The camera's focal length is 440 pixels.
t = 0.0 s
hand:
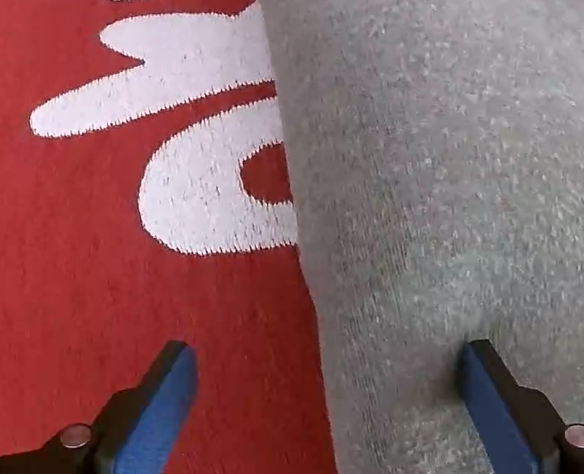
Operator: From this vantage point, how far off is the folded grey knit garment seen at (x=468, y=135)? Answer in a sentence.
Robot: The scene depth at the folded grey knit garment seen at (x=468, y=135) is 11 centimeters.
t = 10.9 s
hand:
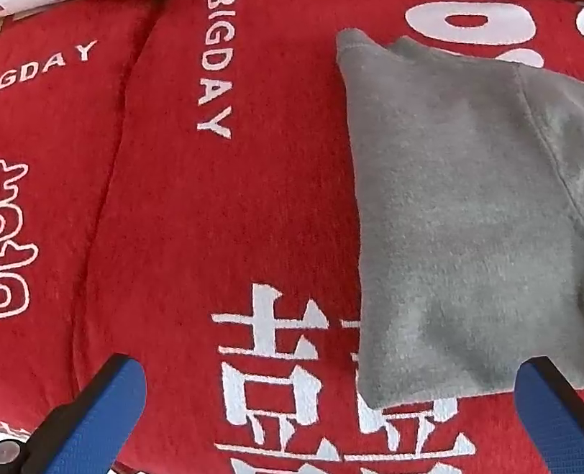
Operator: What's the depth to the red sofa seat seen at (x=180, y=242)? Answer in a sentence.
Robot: The range from the camera to the red sofa seat seen at (x=180, y=242) is 38 centimeters.
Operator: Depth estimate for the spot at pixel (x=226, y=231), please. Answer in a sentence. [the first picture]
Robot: The spot at pixel (x=226, y=231) appears at a camera distance of 15 centimeters.
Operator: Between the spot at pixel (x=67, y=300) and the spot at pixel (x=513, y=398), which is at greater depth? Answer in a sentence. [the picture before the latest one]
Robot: Between the spot at pixel (x=67, y=300) and the spot at pixel (x=513, y=398), the object deeper in the scene is the spot at pixel (x=67, y=300).
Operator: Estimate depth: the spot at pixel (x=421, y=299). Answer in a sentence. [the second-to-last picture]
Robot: The range from the camera to the spot at pixel (x=421, y=299) is 10 centimeters.
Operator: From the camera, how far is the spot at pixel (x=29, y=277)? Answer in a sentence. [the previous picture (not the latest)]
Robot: The picture puts the spot at pixel (x=29, y=277) at a depth of 15 centimeters.
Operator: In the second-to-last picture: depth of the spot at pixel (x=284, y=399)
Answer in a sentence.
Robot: Along the camera's viewing axis, the spot at pixel (x=284, y=399) is 14 centimeters out.
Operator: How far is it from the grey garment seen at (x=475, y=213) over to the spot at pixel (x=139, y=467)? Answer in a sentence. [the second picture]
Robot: As the crow flies, the grey garment seen at (x=475, y=213) to the spot at pixel (x=139, y=467) is 38 centimeters.
